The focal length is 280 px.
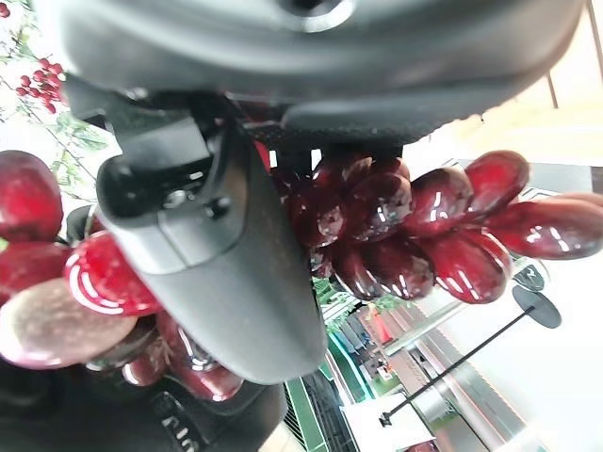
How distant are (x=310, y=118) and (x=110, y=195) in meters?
0.044

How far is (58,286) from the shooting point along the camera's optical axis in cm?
7.9

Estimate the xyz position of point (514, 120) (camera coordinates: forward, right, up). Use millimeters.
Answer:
(417, 322, 176)

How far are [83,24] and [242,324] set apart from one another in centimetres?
6.1

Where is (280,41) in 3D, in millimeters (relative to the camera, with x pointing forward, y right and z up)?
(44, -3, 31)

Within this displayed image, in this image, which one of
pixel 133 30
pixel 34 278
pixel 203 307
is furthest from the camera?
pixel 34 278

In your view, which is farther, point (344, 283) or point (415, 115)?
point (344, 283)

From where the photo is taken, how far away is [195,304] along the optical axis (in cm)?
6.3

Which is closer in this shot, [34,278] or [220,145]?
[220,145]

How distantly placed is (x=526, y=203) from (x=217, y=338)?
0.105 meters

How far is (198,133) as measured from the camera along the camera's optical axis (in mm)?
55

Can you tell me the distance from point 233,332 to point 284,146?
0.053m

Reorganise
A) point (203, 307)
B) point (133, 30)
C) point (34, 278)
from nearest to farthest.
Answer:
point (133, 30), point (203, 307), point (34, 278)

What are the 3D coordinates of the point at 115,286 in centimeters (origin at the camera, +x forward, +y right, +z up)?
(7.5, -4.8, -1.3)

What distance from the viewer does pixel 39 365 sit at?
0.243 ft

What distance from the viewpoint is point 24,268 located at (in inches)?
3.45

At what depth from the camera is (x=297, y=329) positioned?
0.076 metres

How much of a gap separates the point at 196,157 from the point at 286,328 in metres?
0.046

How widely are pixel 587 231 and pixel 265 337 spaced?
0.327 ft

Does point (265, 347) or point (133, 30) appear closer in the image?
point (133, 30)

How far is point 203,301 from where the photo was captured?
0.062 metres

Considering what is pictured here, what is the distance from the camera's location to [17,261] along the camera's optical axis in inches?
3.48

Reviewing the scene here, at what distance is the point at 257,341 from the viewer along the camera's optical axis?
2.78 inches
